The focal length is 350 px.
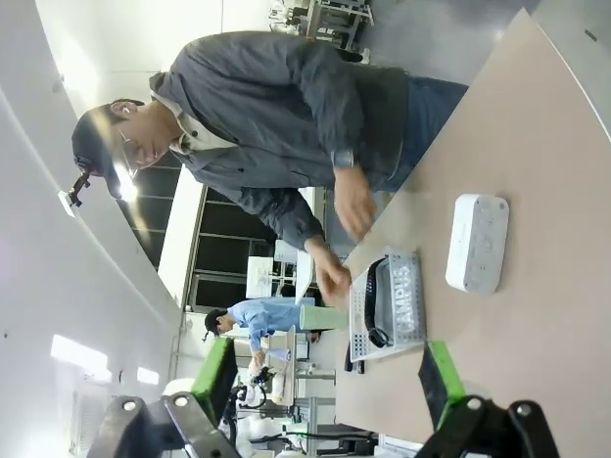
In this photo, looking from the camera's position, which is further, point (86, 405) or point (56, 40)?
point (56, 40)

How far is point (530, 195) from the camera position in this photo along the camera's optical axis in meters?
0.399

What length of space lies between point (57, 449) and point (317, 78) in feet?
9.301

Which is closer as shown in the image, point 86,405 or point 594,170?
point 594,170

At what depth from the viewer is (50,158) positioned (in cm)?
192.0

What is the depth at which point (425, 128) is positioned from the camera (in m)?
0.813

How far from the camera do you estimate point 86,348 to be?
2.444 meters

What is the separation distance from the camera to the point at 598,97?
904 mm

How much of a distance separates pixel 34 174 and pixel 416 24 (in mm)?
3119

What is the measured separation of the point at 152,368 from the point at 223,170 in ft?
13.469

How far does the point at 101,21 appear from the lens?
3.182 metres

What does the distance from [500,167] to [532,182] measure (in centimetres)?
7.6

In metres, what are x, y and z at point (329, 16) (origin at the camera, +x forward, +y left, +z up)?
(3.682, -0.280, 2.521)

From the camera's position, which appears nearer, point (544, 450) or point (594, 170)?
point (544, 450)

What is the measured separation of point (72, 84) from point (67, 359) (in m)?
2.806

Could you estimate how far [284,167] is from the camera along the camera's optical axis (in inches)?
34.97

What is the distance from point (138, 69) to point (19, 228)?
3.183 metres

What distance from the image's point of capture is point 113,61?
12.431 feet

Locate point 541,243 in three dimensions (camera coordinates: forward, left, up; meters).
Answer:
(0.371, -0.292, -0.016)

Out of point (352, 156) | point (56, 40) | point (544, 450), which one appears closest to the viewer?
point (544, 450)

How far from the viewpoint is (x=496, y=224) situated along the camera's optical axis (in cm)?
43.9

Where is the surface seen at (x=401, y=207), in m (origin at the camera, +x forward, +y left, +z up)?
(0.829, -0.231, 0.051)

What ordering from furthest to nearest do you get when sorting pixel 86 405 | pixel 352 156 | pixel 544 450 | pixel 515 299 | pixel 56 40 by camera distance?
pixel 56 40 → pixel 86 405 → pixel 352 156 → pixel 515 299 → pixel 544 450
